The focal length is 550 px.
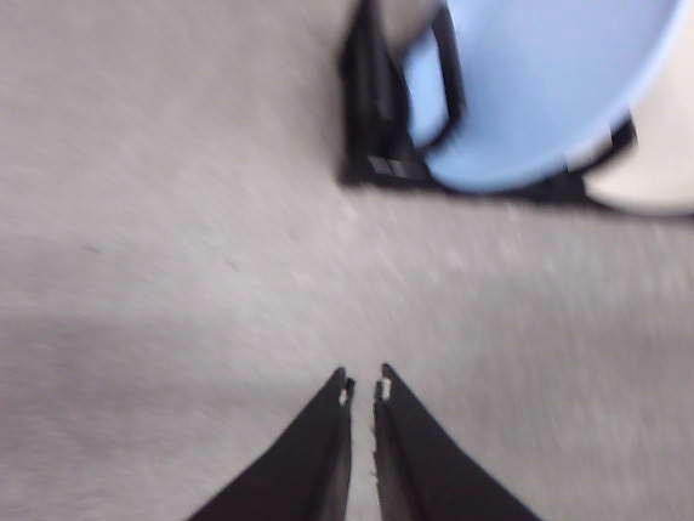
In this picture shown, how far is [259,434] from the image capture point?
0.935 feet

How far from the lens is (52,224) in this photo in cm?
30.4

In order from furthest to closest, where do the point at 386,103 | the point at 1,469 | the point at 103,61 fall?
1. the point at 103,61
2. the point at 386,103
3. the point at 1,469

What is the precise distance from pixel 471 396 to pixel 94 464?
20.0cm

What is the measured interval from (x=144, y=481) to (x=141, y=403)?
3.6cm

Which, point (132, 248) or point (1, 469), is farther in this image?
point (132, 248)

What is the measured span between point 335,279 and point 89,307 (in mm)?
134

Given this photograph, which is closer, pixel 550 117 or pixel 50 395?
pixel 50 395

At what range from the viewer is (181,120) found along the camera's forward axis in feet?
1.16

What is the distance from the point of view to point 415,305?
13.44 inches

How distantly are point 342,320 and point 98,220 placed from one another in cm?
14.7

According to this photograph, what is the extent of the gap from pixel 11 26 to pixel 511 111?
319mm

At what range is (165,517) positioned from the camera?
259 mm

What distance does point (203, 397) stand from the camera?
286mm

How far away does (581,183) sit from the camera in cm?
38.7

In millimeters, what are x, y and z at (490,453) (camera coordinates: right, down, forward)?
(81, 109, 312)

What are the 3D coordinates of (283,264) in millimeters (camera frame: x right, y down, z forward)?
(-38, 2, 330)

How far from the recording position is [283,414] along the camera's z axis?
11.50 inches

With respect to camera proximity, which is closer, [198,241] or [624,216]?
[198,241]

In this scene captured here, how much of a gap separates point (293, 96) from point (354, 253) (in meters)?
0.13

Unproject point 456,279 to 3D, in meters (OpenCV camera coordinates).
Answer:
(0.072, 0.013, 0.357)

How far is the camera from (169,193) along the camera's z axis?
12.99 inches

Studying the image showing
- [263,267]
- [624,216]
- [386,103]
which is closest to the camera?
[386,103]
